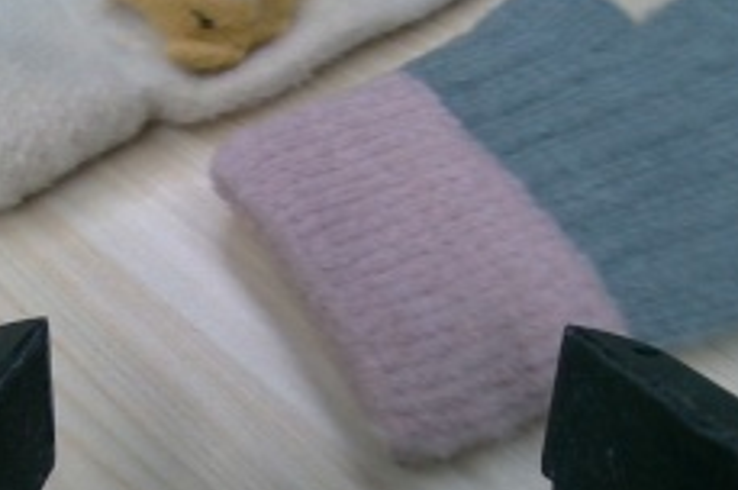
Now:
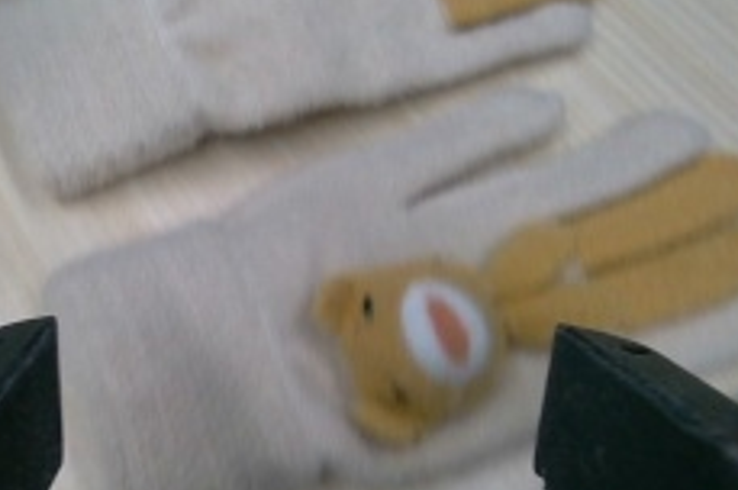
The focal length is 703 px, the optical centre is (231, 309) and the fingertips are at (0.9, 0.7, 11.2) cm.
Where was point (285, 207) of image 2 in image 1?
out of view
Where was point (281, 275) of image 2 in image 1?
out of view
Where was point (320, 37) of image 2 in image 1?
out of view
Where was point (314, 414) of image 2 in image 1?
[131, 67]
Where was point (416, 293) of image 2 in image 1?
out of view
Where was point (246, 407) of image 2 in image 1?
[64, 75]
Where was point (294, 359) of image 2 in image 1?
[106, 36]
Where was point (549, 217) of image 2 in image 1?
out of view
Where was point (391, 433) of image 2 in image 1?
[203, 55]
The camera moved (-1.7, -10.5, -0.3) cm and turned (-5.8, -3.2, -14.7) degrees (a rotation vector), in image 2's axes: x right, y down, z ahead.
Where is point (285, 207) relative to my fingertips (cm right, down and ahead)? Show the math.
Match in image 1: out of view, so can't triangulate
Estimated depth ≈ 19.8 cm
Right of the camera = (x - centre x) · depth / focal length = (285 - 231) · 19.8 / 703 = 1.5 cm
Down from the camera = (y - centre y) · depth / focal length = (207 - 309) · 19.8 / 703 = -2.9 cm
Offset = (right, down, depth) - fingertips = (1.5, -2.9, 19.8) - (0.9, 0.7, 11.2) = (0.6, -3.6, 8.6) cm
Between the fingers? no
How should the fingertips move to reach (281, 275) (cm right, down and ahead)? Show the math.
Match in image 1: out of view, so can't triangulate
Estimated depth ≈ 18.5 cm
Right of the camera = (x - centre x) · depth / focal length = (281 - 231) · 18.5 / 703 = 1.3 cm
Down from the camera = (y - centre y) · depth / focal length = (275 - 309) · 18.5 / 703 = -0.9 cm
Offset = (right, down, depth) - fingertips = (1.3, -0.9, 18.5) - (0.9, 0.7, 11.2) = (0.4, -1.6, 7.3) cm
Between the fingers? no
